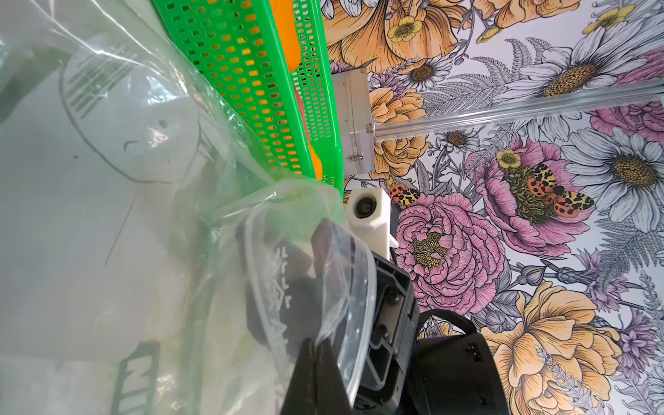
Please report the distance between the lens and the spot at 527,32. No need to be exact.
roughly 22 in
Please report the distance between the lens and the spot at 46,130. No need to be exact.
roughly 4 in
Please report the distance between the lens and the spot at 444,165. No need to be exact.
roughly 33 in
